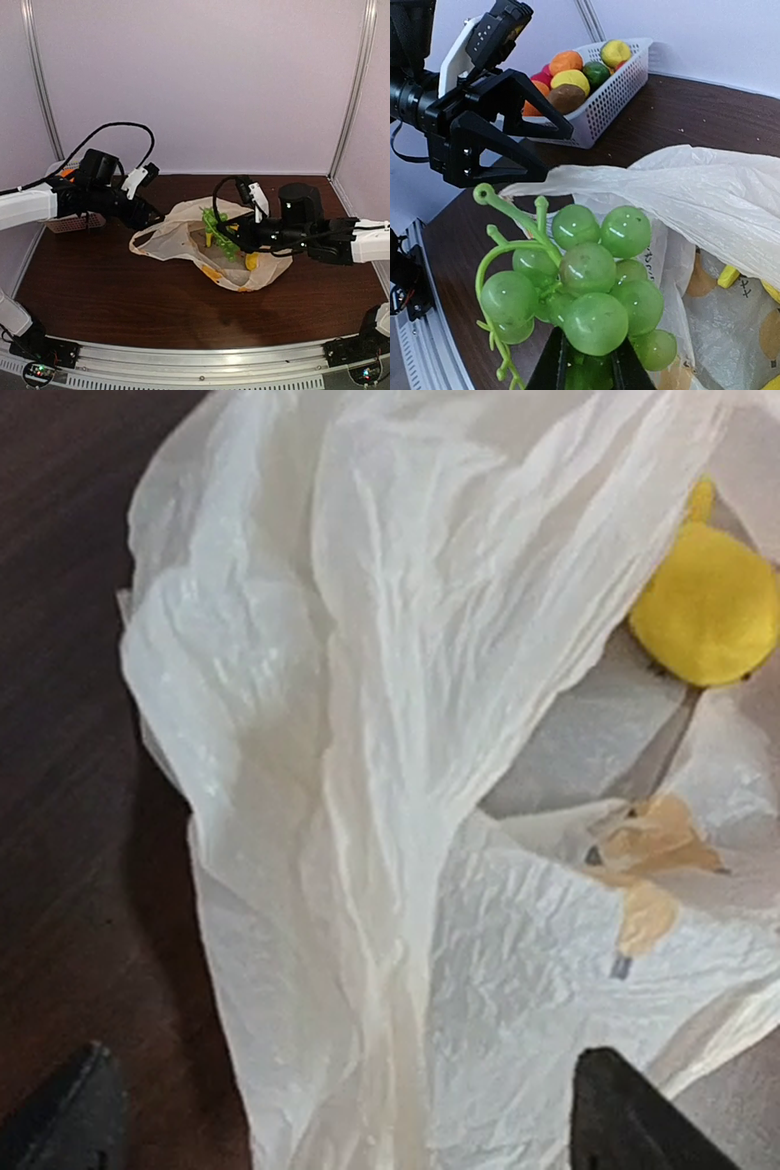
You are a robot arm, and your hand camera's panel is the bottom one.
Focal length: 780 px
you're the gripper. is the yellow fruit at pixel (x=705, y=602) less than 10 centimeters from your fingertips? No
